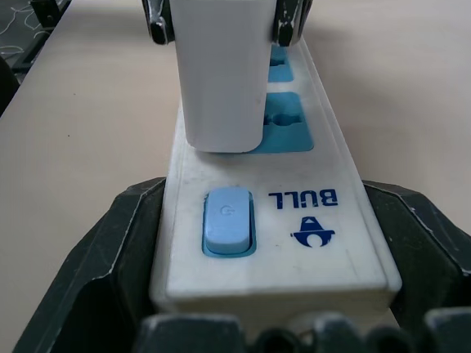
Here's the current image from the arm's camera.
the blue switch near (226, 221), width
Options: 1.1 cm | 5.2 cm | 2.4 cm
1.1 cm
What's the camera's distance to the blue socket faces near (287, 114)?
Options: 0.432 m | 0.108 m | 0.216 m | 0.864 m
0.108 m
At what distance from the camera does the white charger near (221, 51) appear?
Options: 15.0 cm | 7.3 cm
7.3 cm
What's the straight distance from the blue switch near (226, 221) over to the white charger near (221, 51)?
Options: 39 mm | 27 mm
39 mm
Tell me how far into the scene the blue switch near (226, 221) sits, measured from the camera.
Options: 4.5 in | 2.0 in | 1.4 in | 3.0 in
3.0 in
